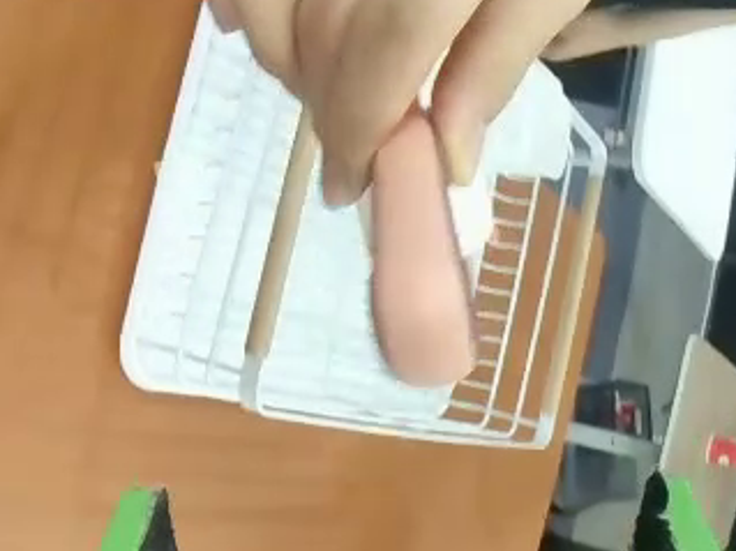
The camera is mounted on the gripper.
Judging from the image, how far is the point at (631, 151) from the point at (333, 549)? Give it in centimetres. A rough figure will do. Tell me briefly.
Best guess: 78 cm.
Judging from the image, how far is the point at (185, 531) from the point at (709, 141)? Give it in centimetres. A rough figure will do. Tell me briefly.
Best guess: 121 cm.
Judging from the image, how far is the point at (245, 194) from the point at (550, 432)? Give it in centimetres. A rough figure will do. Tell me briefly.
Best guess: 61 cm.
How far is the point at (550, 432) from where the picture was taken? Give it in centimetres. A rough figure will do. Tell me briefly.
Somewhere near 106 cm.
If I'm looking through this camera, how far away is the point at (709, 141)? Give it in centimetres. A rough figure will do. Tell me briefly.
I'd say 143 cm.
